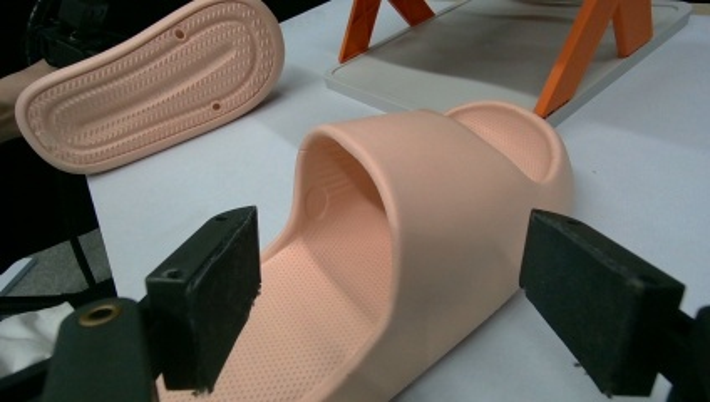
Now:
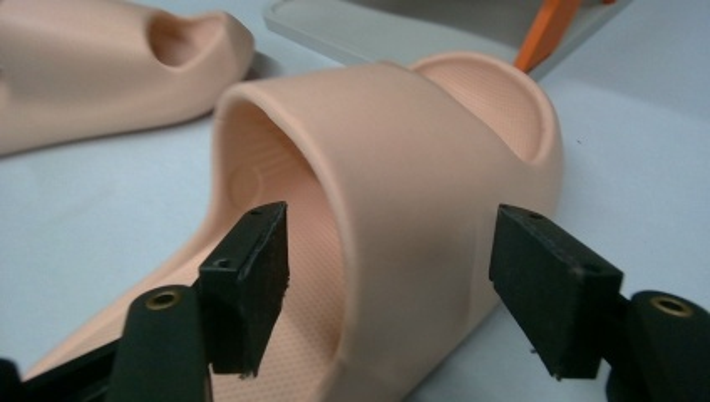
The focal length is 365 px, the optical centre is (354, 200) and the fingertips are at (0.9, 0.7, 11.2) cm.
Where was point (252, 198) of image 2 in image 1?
[320, 212]
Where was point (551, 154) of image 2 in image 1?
[559, 176]
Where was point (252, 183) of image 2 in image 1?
[321, 200]
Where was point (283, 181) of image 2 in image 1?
[343, 200]
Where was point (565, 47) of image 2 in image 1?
[582, 95]
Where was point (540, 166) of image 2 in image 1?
[548, 185]
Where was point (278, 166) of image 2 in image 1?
[340, 188]
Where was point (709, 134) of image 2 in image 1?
out of view
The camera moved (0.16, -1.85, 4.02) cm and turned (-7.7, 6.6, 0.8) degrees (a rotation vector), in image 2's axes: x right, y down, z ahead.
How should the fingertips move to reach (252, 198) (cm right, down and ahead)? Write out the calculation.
Match in image 1: (320, 212)
Lens distortion: small
Without the rotation = (320, 212) rotated by (7.7, -6.6, -0.8) degrees = (276, 163)
Parallax in y = 163 - 198 = -35 px
Pixels from centre = 163 - 200 = -37 px
Depth = (focal length × move down - pixels from centre × move ahead) / parallax = (365 × (-1.85) - (-37) × 4.02) / (-35) = (-675.25 - (-148.74)) / (-35) = -526.51 / (-35) = 15.0 cm
Right of the camera = (x - centre x) × depth / focal length = (252 - 354) × 15.0 / 365 = -4.2 cm
Down from the camera = (y - centre y) × depth / focal length = (198 - 200) × 15.0 / 365 = -0.1 cm
From the fingertips = (right, down, depth) - fingertips = (-4.2, -0.1, 15.0) - (0.9, 0.7, 11.2) = (-5.1, -0.8, 3.8) cm
Would closing now pinch that exact spot? no
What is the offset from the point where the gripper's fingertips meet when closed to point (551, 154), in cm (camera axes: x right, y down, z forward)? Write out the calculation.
Match in image 1: (559, 176)
Lens distortion: small
Without the rotation = (559, 176) rotated by (7.7, -6.6, -0.8) degrees = (509, 126)
Parallax in x = 509 - 551 = -42 px
Pixels from centre = 509 - 354 = 155 px
Depth = (focal length × move right - pixels from centre × move ahead) / parallax = (365 × 0.16 - 155 × 4.02) / (-42) = (58.4 - 623.1) / (-42) = -564.7 / (-42) = 13.4 cm
Right of the camera = (x - centre x) × depth / focal length = (551 - 354) × 13.4 / 365 = 7.2 cm
Down from the camera = (y - centre y) × depth / focal length = (154 - 200) × 13.4 / 365 = -1.7 cm
From the fingertips = (right, down, depth) - fingertips = (7.2, -1.7, 13.4) - (0.9, 0.7, 11.2) = (6.3, -2.4, 2.2) cm
Would closing now pinch that exact spot? no
